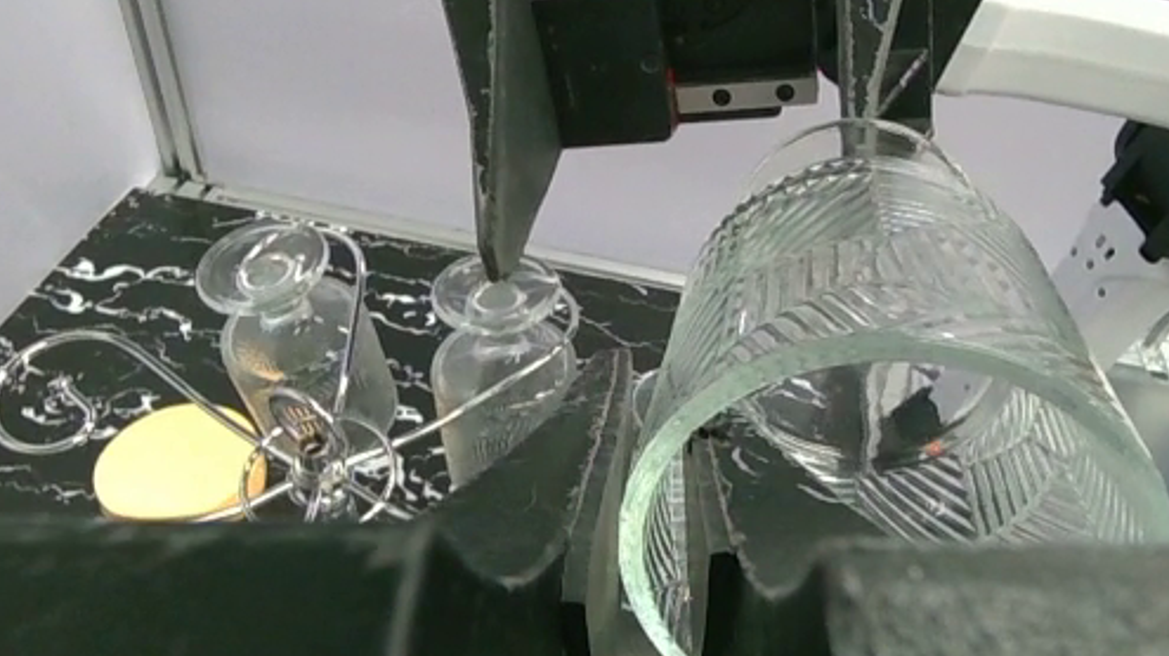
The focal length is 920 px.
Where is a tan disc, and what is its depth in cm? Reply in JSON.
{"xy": [171, 466], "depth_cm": 65.4}
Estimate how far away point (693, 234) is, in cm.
94.5
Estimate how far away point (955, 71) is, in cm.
38.8
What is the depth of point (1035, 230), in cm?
91.1
